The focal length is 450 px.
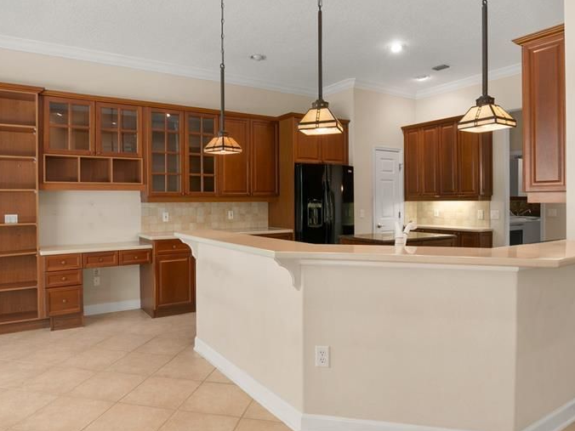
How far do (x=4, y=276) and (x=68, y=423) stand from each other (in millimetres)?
2589

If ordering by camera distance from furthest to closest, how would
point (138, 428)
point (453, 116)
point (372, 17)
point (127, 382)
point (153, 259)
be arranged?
point (453, 116) → point (153, 259) → point (372, 17) → point (127, 382) → point (138, 428)

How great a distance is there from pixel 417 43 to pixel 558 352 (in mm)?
3529

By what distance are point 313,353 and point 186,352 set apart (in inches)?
68.6

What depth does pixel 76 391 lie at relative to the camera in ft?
10.6

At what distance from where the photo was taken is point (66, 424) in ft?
9.11

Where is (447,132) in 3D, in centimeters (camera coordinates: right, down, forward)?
(223, -116, 617)

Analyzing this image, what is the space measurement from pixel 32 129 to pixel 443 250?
14.2 feet

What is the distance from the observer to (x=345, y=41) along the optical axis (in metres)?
4.79

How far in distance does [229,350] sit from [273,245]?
3.76 ft

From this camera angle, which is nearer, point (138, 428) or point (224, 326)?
point (138, 428)

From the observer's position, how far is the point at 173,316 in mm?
5112

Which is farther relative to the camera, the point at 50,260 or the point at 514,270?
the point at 50,260

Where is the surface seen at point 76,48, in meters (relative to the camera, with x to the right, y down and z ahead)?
(-2.35, -1.87, 4.96)

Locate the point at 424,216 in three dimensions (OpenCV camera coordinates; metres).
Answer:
(2.13, 0.01, 6.98)

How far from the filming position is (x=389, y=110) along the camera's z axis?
672cm

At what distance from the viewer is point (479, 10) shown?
400 centimetres

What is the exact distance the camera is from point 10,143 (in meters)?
4.72

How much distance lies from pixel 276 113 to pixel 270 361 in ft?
14.1

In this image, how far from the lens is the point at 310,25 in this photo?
14.3 ft

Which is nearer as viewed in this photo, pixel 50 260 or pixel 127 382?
pixel 127 382

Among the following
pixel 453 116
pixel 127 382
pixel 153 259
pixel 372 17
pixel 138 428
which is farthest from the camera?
pixel 453 116

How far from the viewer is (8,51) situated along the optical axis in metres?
4.71
